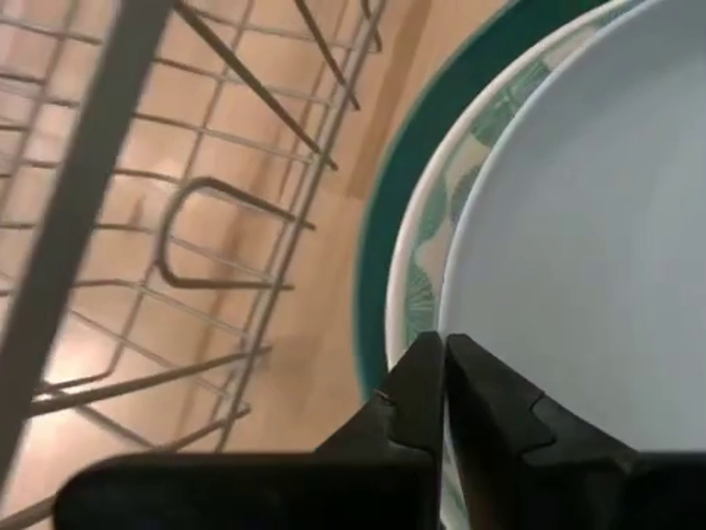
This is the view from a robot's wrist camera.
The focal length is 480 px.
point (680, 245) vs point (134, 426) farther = point (134, 426)
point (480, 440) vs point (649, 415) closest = point (480, 440)
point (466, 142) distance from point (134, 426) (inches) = 8
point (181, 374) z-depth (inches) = 10
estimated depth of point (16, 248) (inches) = 12
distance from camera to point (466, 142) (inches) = 6
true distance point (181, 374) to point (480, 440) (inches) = 8
